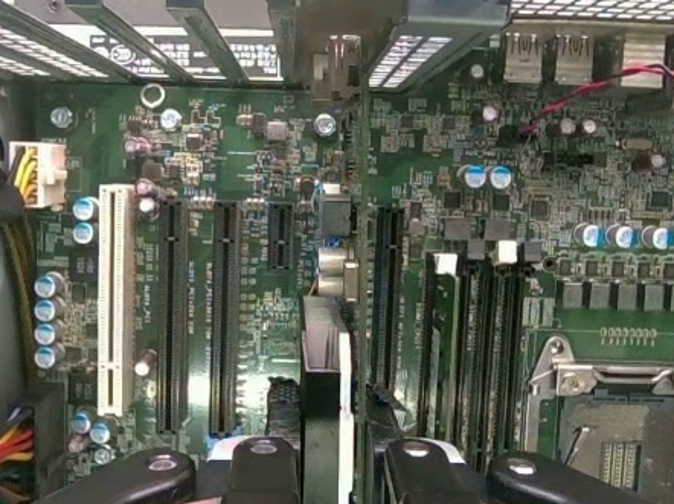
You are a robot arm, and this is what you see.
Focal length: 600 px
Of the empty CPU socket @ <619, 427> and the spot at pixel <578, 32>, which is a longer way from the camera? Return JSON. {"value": "empty CPU socket @ <619, 427>"}
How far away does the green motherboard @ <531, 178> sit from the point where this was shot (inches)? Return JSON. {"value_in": 9.1}
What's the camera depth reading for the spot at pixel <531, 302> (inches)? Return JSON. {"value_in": 9.4}
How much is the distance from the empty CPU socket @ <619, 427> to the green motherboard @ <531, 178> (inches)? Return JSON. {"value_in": 4.1}
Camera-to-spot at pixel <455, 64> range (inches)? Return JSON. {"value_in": 8.7}
